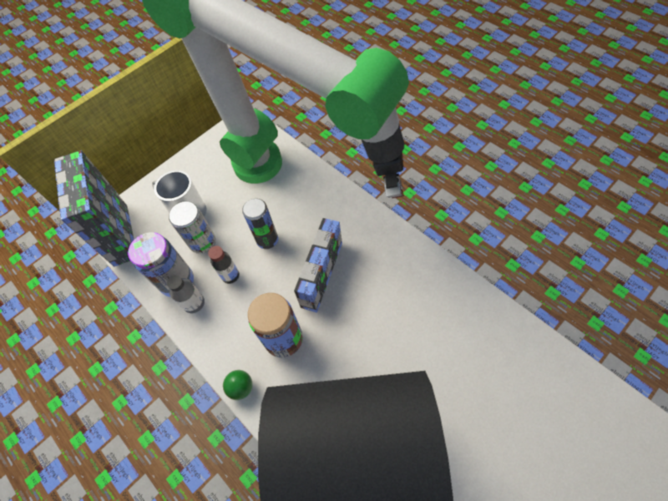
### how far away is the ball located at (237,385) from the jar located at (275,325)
Going straight from the jar located at (275,325) to the ball located at (237,385) covers 15.3 centimeters.

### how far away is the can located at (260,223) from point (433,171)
Going straight from point (433,171) to the can located at (260,223) covers 121.0 centimeters.

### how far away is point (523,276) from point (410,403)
Going straight from point (410,403) to point (523,276) covers 155.3 centimeters.

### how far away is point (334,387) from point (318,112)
Going straight from point (318,112) to point (334,387) covers 202.4 centimeters.

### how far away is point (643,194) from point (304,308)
Going straight from point (304,308) to point (643,194) covers 160.7 centimeters.

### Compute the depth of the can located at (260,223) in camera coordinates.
From the viewpoint of this photo, the can located at (260,223) is 94.1 centimeters away.

